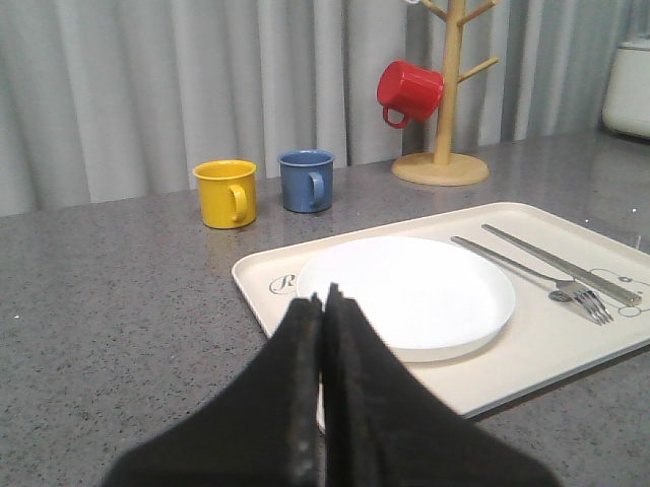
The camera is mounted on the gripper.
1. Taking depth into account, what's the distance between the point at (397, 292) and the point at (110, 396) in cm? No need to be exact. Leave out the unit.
25
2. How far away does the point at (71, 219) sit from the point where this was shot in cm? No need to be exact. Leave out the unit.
66
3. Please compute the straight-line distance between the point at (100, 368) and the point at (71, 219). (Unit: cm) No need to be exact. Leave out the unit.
35
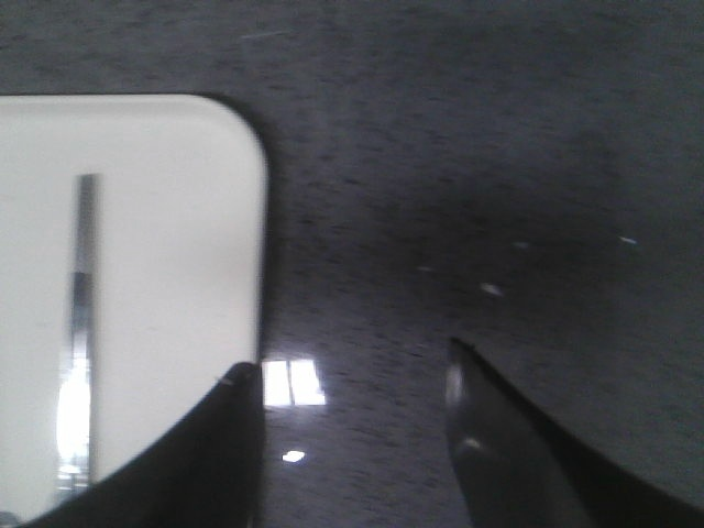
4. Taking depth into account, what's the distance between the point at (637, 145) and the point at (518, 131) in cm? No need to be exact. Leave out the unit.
5
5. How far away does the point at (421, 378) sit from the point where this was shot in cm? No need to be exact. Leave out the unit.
23
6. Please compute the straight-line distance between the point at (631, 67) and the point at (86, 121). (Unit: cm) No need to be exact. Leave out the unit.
23
